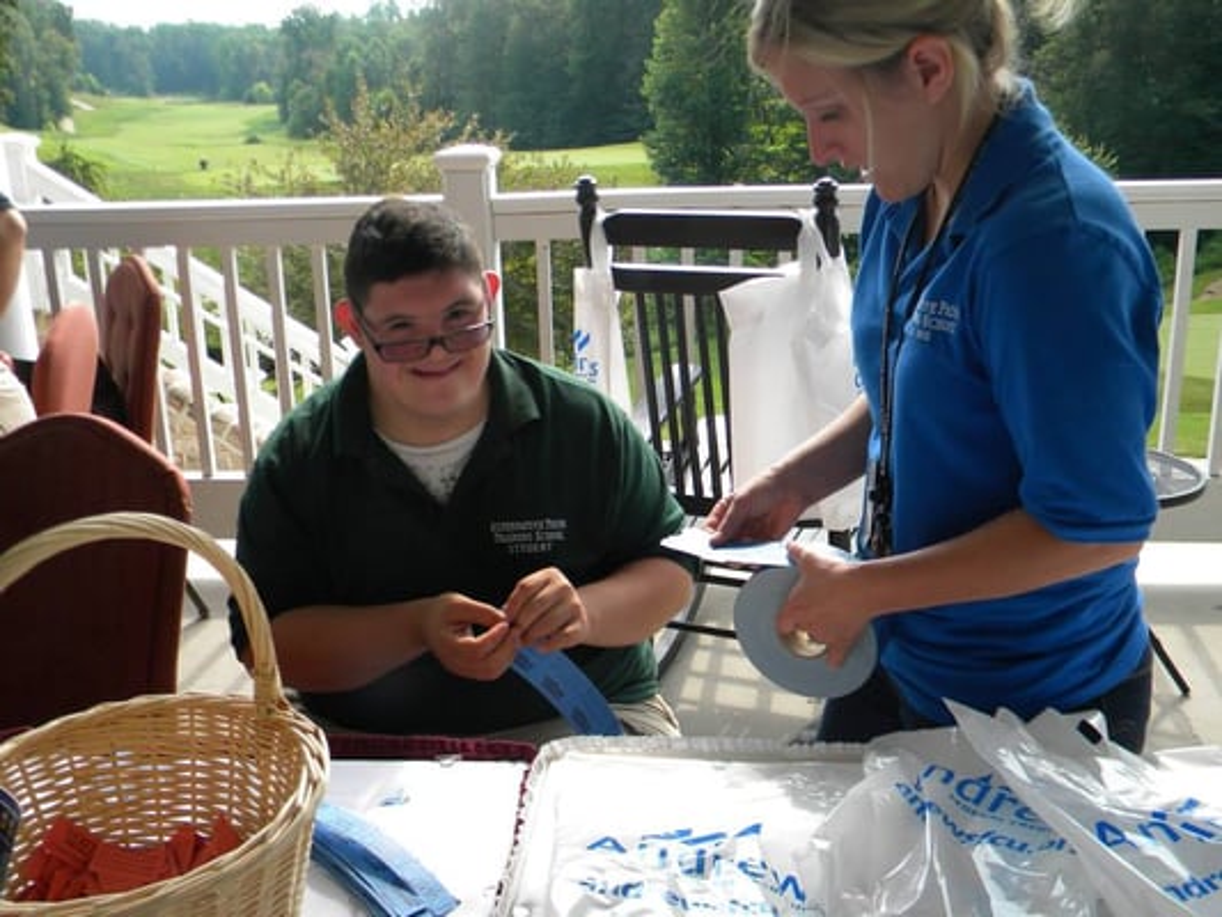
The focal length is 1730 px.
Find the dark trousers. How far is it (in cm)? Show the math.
Position in the image: (899, 716)
Edges: (821, 716), (1149, 704)
Apparent size = √((1149 − 821)² + (716 − 704)²) = 328 px
Physical size ≈ 31.4 cm
Depth = focal length × physical size ÷ apparent size = 1730 × 31.4 ÷ 328 = 165.6 cm
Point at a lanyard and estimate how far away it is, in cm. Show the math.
Position in the image: (893, 361)
Edges: (870, 549), (993, 118)
Apparent size = √((993 − 870)² + (549 − 118)²) = 448 px
Physical size ≈ 41.3 cm
Depth = focal length × physical size ÷ apparent size = 1730 × 41.3 ÷ 448 = 159.5 cm
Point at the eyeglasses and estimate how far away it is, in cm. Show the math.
Position in the image: (427, 342)
Edges: (370, 345), (491, 335)
Apparent size = √((491 − 370)² + (345 − 335)²) = 121 px
Physical size ≈ 12.1 cm
Depth = focal length × physical size ÷ apparent size = 1730 × 12.1 ÷ 121 = 173.0 cm
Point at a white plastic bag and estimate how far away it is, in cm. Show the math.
Position in the image: (792, 363)
Edges: (805, 212), (824, 523)
Apparent size = √((824 − 805)² + (523 − 212)²) = 312 px
Physical size ≈ 48.9 cm
Depth = focal length × physical size ÷ apparent size = 1730 × 48.9 ÷ 312 = 271.1 cm
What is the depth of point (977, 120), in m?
1.449
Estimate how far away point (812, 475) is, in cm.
176.2
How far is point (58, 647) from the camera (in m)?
1.697
